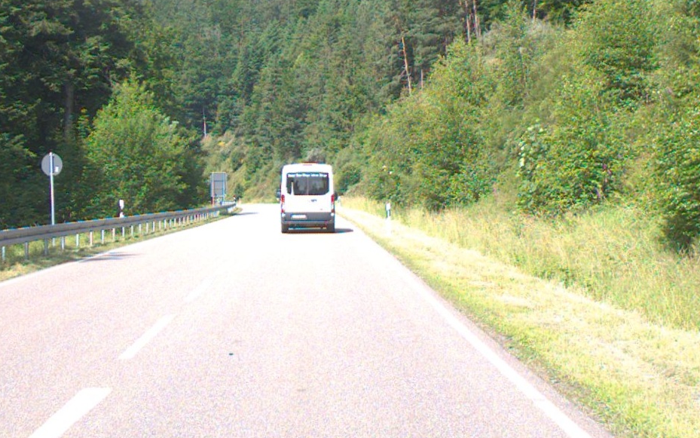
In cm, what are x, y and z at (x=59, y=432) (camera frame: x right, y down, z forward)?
(-187, 131, 785)

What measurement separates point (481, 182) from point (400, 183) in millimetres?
17980

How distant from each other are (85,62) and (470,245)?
166 ft

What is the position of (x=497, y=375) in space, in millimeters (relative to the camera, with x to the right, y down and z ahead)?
(1256, 1269, 10452)

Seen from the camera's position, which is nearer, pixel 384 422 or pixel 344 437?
pixel 344 437

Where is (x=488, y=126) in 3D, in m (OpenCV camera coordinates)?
(5.74, -3.66, 50.45)

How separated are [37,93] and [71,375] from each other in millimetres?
68480

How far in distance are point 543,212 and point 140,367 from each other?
20.0 m

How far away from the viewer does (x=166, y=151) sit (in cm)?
7416

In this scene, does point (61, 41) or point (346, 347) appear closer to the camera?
point (346, 347)

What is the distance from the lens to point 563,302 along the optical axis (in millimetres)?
16922

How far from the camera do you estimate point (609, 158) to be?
2890cm

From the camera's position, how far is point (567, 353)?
1157 centimetres

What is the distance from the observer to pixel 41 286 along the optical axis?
66.3ft

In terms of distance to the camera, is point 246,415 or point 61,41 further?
point 61,41

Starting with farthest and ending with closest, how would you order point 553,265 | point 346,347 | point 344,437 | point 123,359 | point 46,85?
point 46,85
point 553,265
point 346,347
point 123,359
point 344,437

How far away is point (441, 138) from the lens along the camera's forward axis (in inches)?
1928

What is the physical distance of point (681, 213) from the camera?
19.2 m

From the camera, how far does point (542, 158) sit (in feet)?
98.1

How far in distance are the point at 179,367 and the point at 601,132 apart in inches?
758

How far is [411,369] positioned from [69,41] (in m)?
72.0

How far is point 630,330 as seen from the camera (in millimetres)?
13127

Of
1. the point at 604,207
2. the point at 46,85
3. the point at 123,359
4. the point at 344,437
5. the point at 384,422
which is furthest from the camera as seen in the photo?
the point at 46,85
